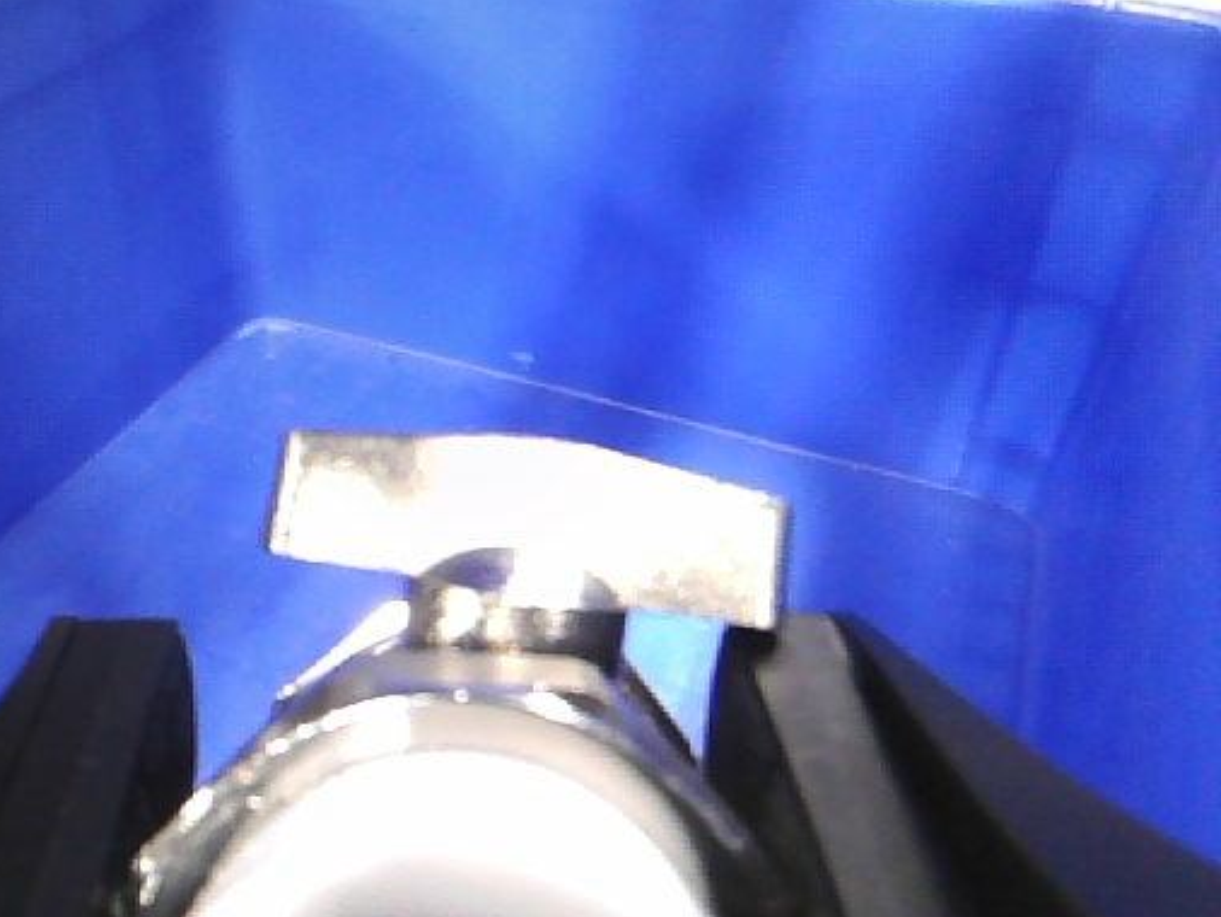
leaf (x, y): Not found.
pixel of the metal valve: [498, 681]
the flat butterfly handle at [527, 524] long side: 1.9 inches.
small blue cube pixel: Not in the image.
